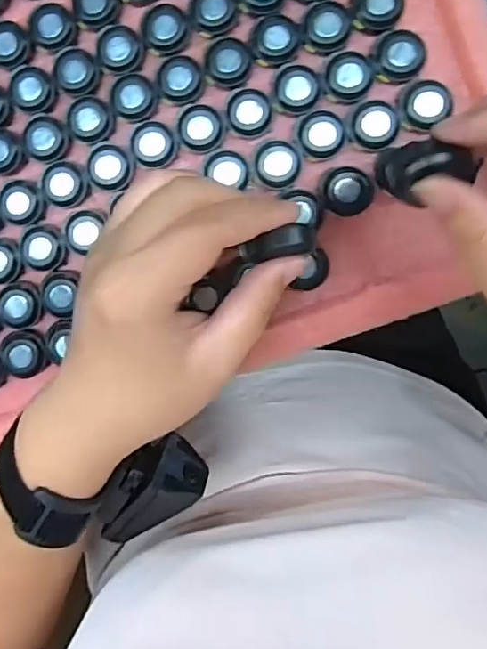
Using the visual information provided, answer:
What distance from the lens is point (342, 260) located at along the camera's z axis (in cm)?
31.3

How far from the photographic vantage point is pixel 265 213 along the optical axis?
191 mm

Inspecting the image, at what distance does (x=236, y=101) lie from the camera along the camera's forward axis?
10.96 inches

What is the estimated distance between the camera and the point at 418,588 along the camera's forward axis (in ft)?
0.78

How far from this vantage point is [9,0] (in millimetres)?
270

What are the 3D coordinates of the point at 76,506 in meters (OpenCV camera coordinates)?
(-0.078, 0.076, 0.244)

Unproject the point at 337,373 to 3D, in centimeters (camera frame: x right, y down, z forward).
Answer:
(5.9, 2.4, 36.2)

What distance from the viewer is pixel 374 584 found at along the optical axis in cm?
24.1

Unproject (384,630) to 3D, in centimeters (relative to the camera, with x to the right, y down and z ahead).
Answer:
(4.9, 10.8, 22.8)

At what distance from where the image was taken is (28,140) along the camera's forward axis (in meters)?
0.28

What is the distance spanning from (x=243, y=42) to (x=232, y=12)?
18 millimetres

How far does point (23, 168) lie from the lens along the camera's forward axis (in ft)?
0.97

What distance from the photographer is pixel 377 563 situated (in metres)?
0.25
